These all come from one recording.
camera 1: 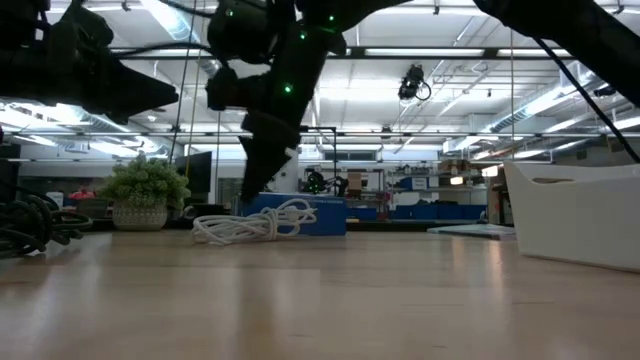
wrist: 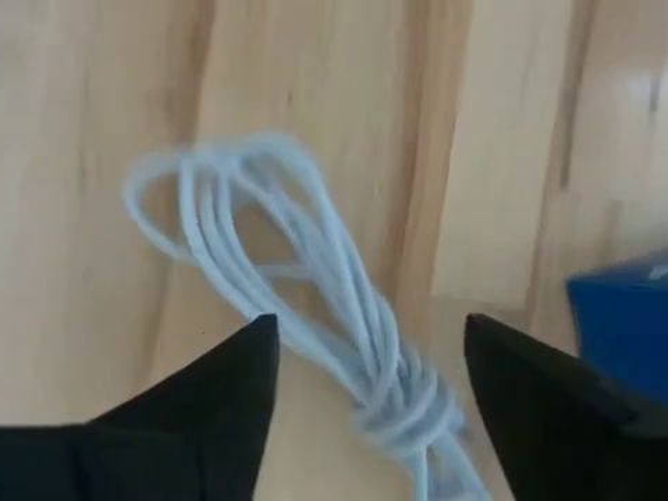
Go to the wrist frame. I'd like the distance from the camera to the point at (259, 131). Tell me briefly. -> Roughly 155 millimetres.
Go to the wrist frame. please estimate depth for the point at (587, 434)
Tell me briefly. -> Roughly 62 millimetres from the viewpoint.
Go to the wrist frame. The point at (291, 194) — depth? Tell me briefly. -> Looks like 148 millimetres.
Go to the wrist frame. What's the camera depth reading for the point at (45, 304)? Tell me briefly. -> The camera is 139 millimetres from the point at (45, 304).
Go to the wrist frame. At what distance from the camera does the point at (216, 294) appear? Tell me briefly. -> Roughly 151 millimetres from the viewpoint.
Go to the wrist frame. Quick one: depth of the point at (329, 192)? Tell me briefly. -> It's roughly 160 millimetres from the lens.
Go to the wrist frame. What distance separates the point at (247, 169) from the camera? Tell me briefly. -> Close to 142 millimetres.
